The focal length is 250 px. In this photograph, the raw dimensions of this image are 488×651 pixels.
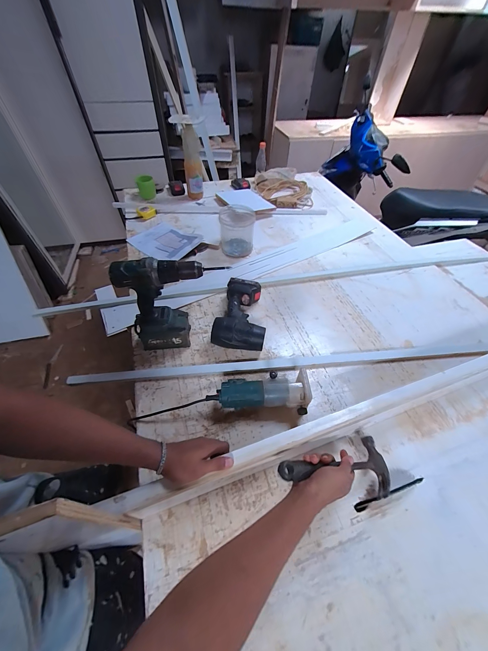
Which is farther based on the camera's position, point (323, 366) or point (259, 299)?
point (259, 299)

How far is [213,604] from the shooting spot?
284 mm

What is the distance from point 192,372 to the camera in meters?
0.698

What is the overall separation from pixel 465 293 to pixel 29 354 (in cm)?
262.5

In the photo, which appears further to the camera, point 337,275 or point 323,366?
point 337,275

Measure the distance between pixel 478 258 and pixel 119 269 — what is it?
1526 millimetres

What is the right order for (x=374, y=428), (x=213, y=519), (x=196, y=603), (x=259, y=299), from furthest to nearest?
(x=259, y=299) → (x=374, y=428) → (x=213, y=519) → (x=196, y=603)

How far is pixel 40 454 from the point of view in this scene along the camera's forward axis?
35.3cm

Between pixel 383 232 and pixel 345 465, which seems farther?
pixel 383 232

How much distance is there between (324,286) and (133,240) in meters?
0.912

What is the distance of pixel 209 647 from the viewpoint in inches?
10.20

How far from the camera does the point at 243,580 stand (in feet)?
1.005

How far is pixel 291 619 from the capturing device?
1.349 ft

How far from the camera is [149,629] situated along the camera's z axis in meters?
0.267

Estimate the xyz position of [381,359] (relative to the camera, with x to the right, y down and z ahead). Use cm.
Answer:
(41.6, 10.1, 74.9)

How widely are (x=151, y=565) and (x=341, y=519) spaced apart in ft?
1.220

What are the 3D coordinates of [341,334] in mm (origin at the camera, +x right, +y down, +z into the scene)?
(318, 29, 808)

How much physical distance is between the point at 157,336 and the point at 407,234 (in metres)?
2.126

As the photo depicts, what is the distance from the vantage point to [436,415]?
64.6cm

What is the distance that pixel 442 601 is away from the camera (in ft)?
1.419

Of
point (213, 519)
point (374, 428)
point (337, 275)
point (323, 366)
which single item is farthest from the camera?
point (337, 275)

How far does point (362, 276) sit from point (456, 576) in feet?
2.866

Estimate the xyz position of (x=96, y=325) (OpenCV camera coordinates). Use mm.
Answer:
(-1250, -1, 2093)
